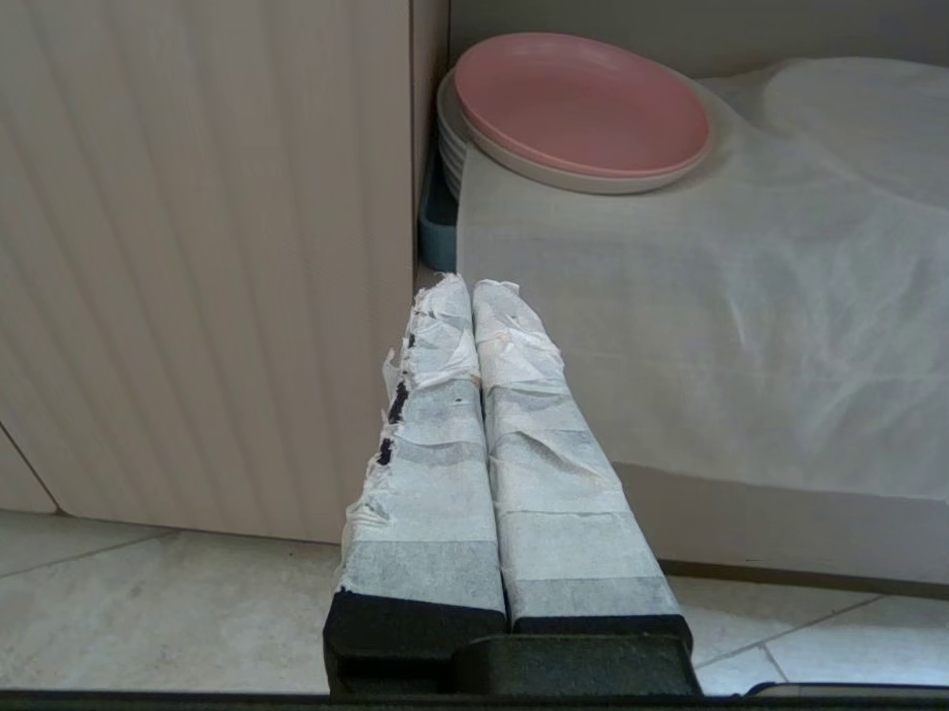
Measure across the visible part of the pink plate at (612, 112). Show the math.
True size ≈ 20.1 cm
Edges: (454, 75), (709, 136)
Size in pixels = √((709 - 454)² + (136 - 75)²) = 262 px
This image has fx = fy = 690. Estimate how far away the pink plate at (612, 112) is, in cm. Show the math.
Distance from the camera = focal length × true size / size in pixels = 690 × 20.1 / 262 = 52.9 cm
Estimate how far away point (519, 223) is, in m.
0.490
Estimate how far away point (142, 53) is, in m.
0.385
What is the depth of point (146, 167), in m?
0.438
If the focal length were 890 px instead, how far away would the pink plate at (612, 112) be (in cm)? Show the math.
Distance from the camera = focal length × true size / size in pixels = 890 × 20.1 / 262 = 68.3 cm
